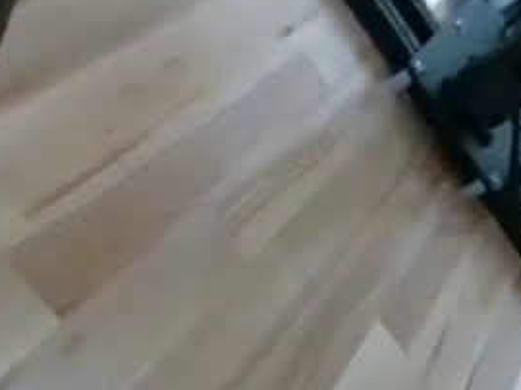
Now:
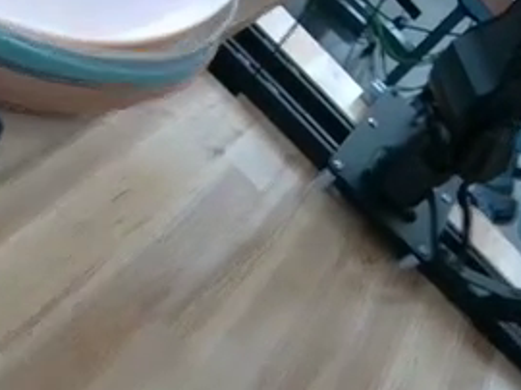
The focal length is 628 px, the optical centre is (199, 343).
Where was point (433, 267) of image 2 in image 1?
[499, 198]
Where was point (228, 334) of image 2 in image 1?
[276, 237]
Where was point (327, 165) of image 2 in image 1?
[406, 65]
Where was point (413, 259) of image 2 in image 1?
[480, 187]
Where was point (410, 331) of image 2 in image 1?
[463, 265]
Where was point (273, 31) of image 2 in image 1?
out of view
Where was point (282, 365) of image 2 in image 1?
[329, 280]
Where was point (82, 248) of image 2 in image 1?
[128, 114]
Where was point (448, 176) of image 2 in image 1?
out of view
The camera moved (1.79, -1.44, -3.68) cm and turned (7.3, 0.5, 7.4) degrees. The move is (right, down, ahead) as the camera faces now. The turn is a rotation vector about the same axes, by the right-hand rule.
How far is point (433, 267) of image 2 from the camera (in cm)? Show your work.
Match in image 1: (499, 198)
Lens distortion: small
Without the rotation = (499, 198) rotated by (-7.3, -0.5, -7.4) degrees = (470, 245)
Parallax in x = 470 - 433 = 37 px
Pixels from centre = 470 - 199 = 271 px
Depth = (focal length * move right - pixels from centre * move ahead) / parallax = (628 * 1.79 - 271 * (-3.68)) / 37 = (1124.12 - (-997.28)) / 37 = 2121.4 / 37 = 57.3 cm
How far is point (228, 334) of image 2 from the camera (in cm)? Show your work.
Match in image 1: (276, 237)
Lens distortion: small
Without the rotation = (276, 237) rotated by (-7.3, -0.5, -7.4) degrees = (260, 309)
Parallax in x = 260 - 228 = 32 px
Pixels from centre = 260 - 199 = 61 px
Depth = (focal length * move right - pixels from centre * move ahead) / parallax = (628 * 1.79 - 61 * (-3.68)) / 32 = (1124.12 - (-224.48)) / 32 = 1348.6 / 32 = 42.1 cm
